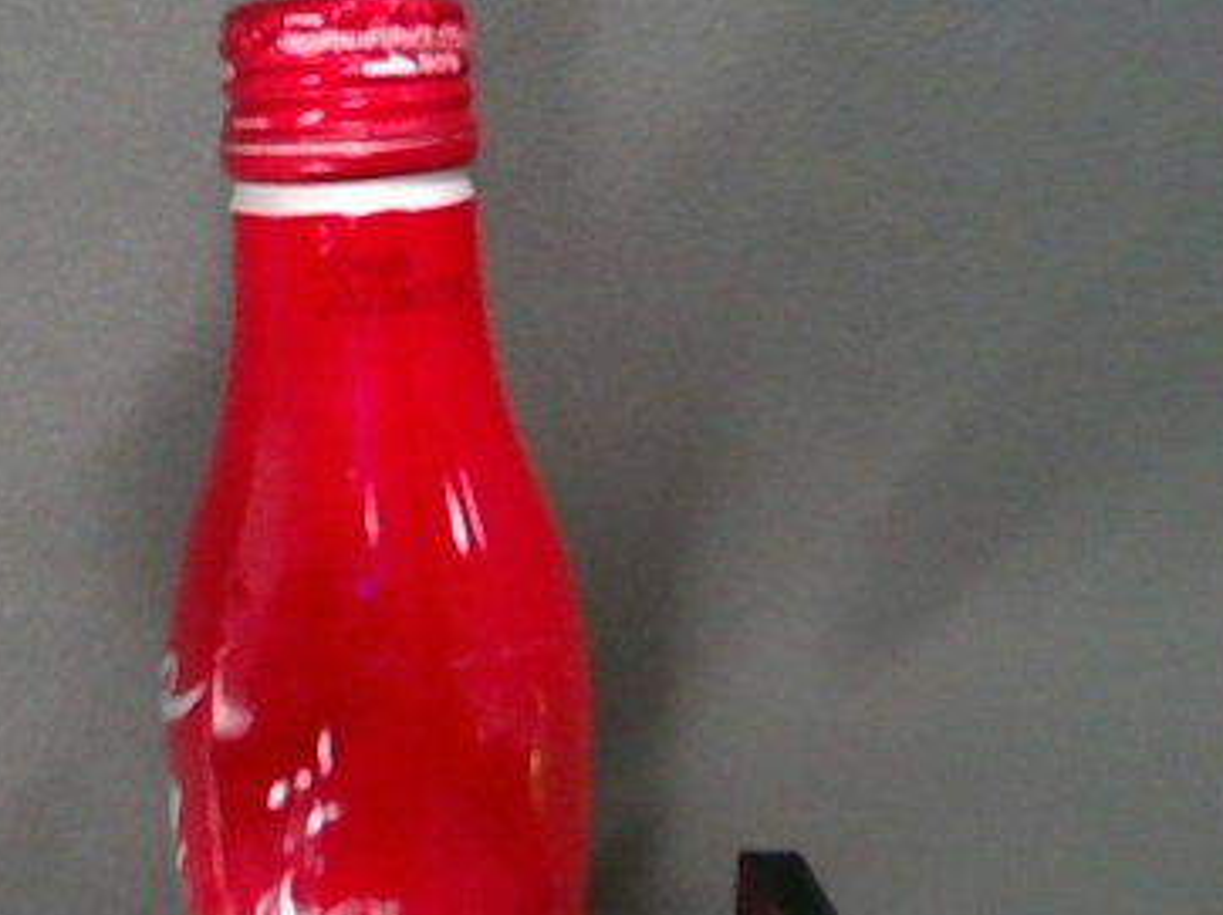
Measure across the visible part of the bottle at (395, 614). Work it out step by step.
Real size ≈ 4.2 cm
Endpoints: (173, 614), (579, 614)
Apparent size = 579 − 173 = 406 px
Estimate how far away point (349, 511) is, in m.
0.123
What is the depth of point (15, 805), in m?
0.179
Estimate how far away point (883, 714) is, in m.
0.183
